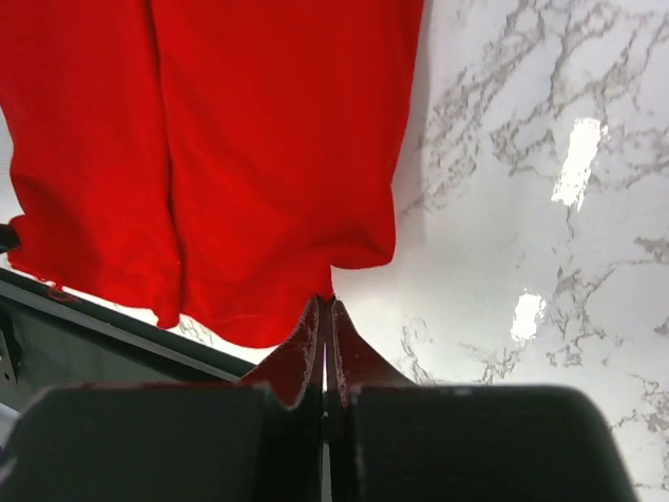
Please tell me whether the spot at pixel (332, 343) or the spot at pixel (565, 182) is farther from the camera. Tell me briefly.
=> Probably the spot at pixel (565, 182).
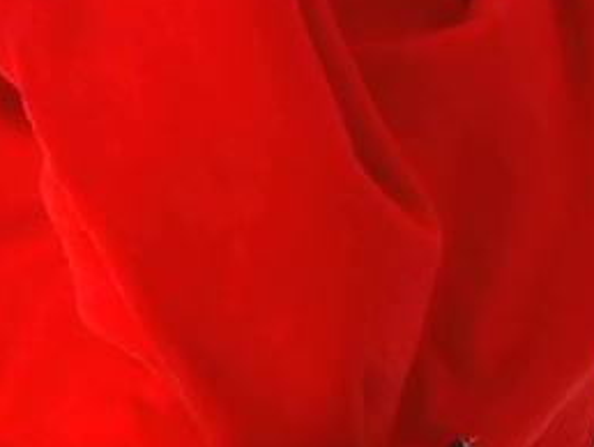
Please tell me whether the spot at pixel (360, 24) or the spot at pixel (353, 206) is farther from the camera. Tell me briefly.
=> Probably the spot at pixel (360, 24).
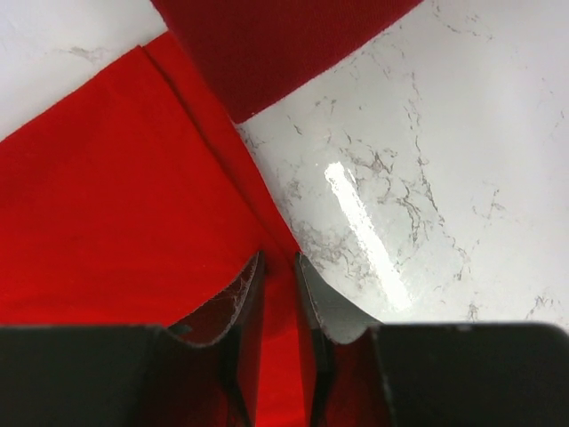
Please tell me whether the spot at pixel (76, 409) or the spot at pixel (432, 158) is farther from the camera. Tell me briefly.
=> Probably the spot at pixel (432, 158).
